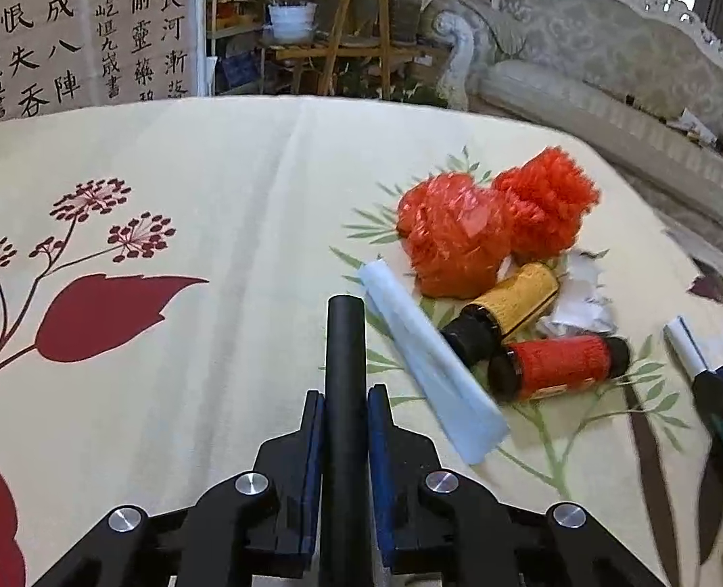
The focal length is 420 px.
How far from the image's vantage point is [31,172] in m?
0.246

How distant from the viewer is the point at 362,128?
338 millimetres

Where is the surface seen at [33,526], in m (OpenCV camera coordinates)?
(-0.112, 0.080, 0.091)

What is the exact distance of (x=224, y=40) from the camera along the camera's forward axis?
1.220 m

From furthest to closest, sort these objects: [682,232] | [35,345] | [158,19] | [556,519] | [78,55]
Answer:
[682,232] > [158,19] > [78,55] > [35,345] > [556,519]

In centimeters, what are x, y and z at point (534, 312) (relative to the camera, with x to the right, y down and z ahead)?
(7.8, 0.8, 17.6)

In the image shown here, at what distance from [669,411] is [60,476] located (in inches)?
10.58

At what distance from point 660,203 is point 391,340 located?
1.737 m

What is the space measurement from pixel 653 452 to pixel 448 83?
5.822 feet

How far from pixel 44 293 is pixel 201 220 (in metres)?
0.097

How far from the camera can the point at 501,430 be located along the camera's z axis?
4.97 inches

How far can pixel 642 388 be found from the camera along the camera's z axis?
17.0 cm

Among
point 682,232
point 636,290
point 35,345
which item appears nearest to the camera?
point 35,345

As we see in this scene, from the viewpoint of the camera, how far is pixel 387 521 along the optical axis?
0.233ft

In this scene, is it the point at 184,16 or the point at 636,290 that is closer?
the point at 636,290

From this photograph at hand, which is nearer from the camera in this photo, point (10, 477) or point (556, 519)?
point (556, 519)

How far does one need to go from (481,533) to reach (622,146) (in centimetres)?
171.9

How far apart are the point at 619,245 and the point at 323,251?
214 millimetres

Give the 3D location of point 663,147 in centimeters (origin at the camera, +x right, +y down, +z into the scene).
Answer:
(118.5, -57.4, 123.2)

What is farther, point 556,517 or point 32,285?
point 32,285

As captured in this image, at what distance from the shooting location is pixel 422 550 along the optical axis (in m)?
0.064

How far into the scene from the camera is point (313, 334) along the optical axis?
0.172 meters

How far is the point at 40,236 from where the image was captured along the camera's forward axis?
0.194 metres
